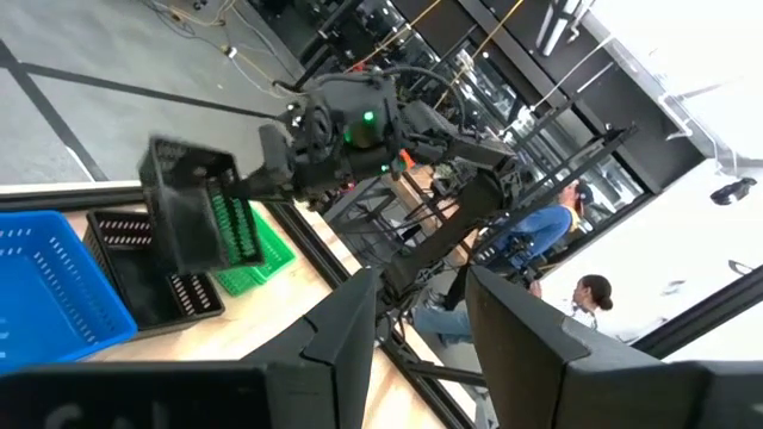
[request] How much space is there between your fingertips and the top blue basket @ (64,316)? No need to be exact.
[reply] The top blue basket @ (64,316) is 42 cm away.
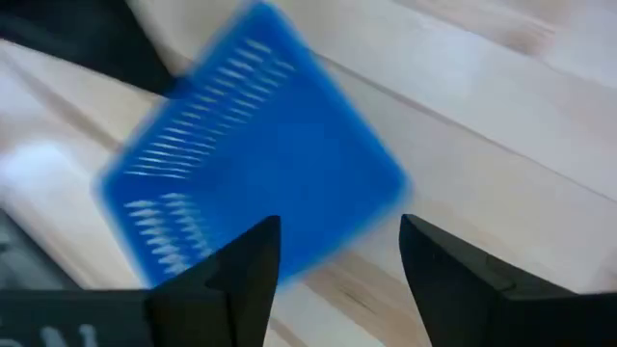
[request] How much space is there between your fingertips and the top blue basket @ (255,148)? No need to be exact.
[reply] The top blue basket @ (255,148) is 13 cm away.
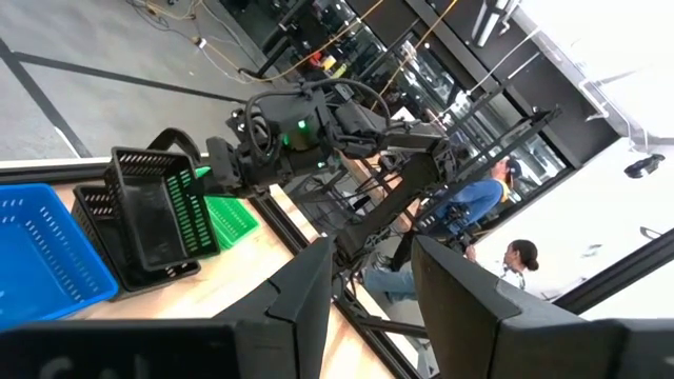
[request] How much space is there between your fingertips and the top blue basket @ (57,279)? No need to be exact.
[reply] The top blue basket @ (57,279) is 42 cm away.
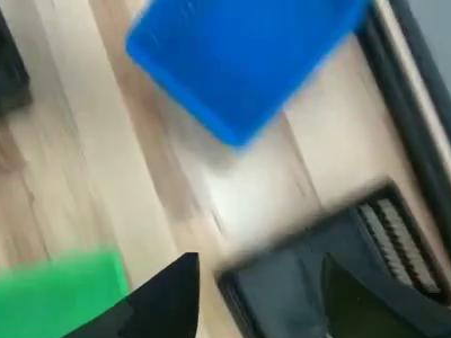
[request] How much space is there between your fingertips and the green basket @ (25,305)? No need to be exact.
[reply] The green basket @ (25,305) is 26 cm away.
